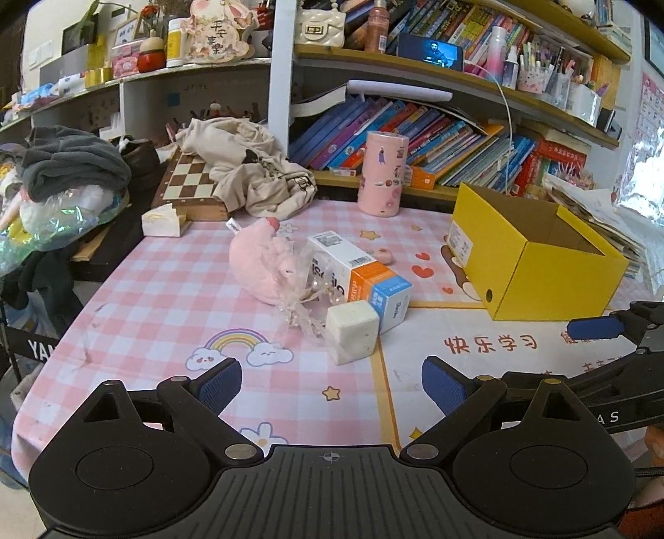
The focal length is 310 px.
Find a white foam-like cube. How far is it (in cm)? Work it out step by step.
Location: (353, 330)
Opposite edges: (326, 338), (379, 323)
Apparent size = sqrt((379 - 326)^2 + (338 - 323)^2) = 55 px
Real size: about 5.1 cm
Distance from the camera = focal length * real size / apparent size = 310 * 5.1 / 55 = 28.7 cm
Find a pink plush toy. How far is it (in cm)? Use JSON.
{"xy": [262, 265], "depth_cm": 32.4}
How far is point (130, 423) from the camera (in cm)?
6.1
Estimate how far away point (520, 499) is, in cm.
4.0
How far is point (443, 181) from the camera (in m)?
0.714
